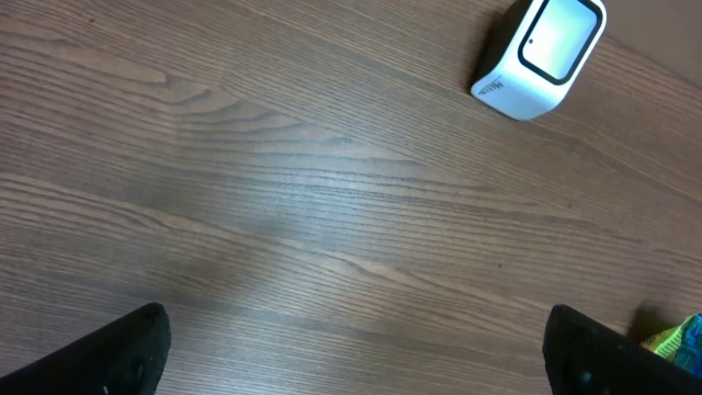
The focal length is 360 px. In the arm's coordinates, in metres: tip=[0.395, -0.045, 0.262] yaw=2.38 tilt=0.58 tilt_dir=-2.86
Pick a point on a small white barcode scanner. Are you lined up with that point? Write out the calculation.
Small white barcode scanner: at (546, 34)
Going straight down, the gripper lands at: (267, 240)
Gap right in the image ~ 0.270 m
Gap up in the image ~ 0.213 m
Image right, in the arm's axes = (cos(yaw), sin(yaw)) = (cos(2.38), sin(2.38)) = (-0.724, 0.690)
Image up, in the arm's axes = (-sin(yaw), cos(yaw)) = (-0.690, -0.724)
Move = gap right * image right + gap up * image up = 0.270 * (-0.724, 0.690) + 0.213 * (-0.690, -0.724) = (-0.342, 0.032) m
Goal = tip + move = (0.395, -0.045) + (-0.342, 0.032) = (0.053, -0.013) m
Distance to move = sqrt((-0.342)**2 + 0.032**2) = 0.343 m
Lined up (within 0.02 m)? 0.343 >= 0.02, so no
